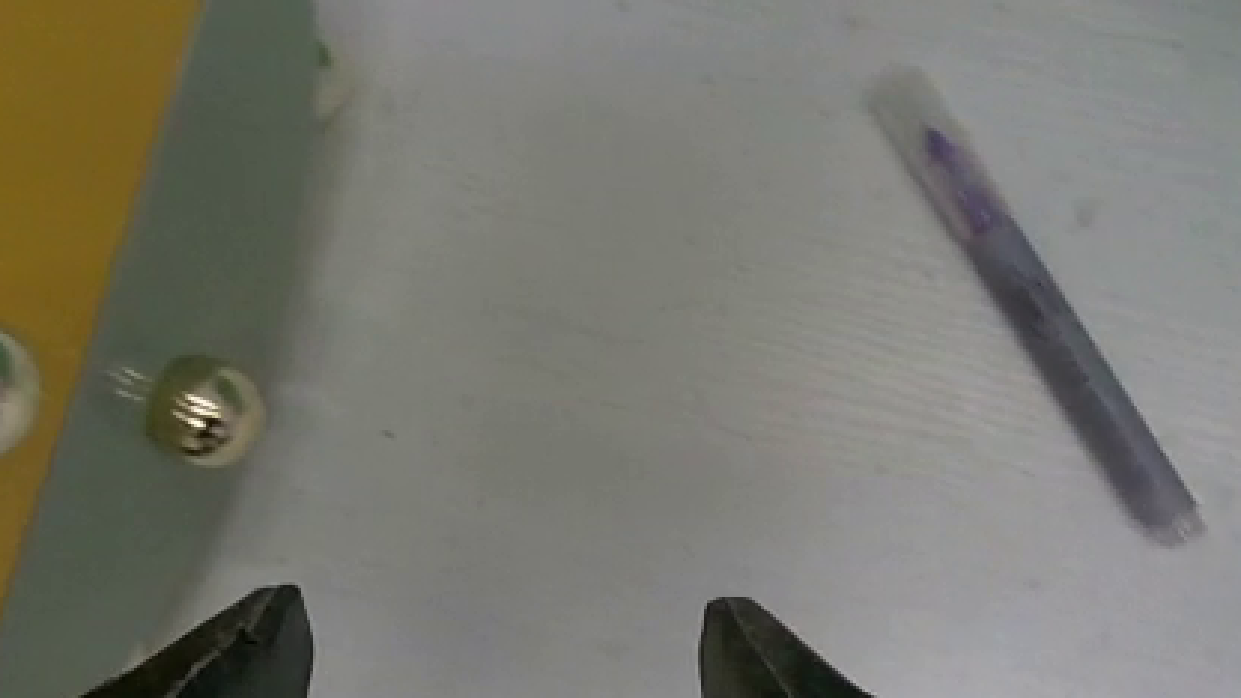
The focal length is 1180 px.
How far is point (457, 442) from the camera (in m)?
0.292
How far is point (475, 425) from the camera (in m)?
0.291
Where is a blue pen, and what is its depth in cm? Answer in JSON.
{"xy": [911, 117], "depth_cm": 26.9}
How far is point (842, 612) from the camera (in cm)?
27.5
